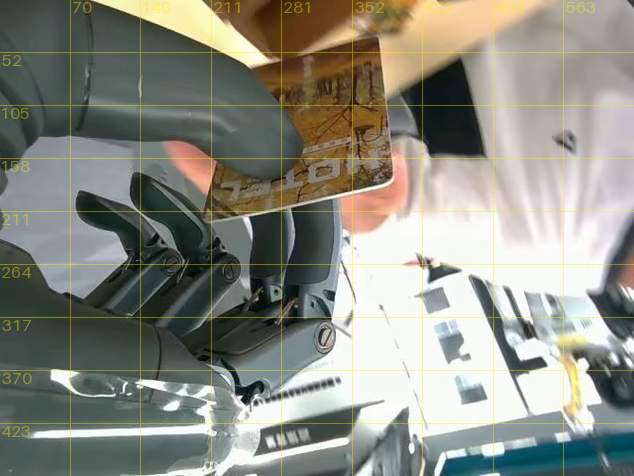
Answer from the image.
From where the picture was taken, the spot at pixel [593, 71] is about 557 millimeters away.
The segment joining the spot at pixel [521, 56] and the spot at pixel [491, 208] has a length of 199 millimeters.
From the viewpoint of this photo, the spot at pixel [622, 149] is 536 millimeters away.
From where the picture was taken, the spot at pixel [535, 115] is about 570 millimeters away.
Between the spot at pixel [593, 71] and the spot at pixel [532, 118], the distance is 87 millimeters.
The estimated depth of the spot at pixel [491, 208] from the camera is 577 millimeters.
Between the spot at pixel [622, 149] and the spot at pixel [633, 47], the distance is 132 millimeters.
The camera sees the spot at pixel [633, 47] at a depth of 555 millimeters.
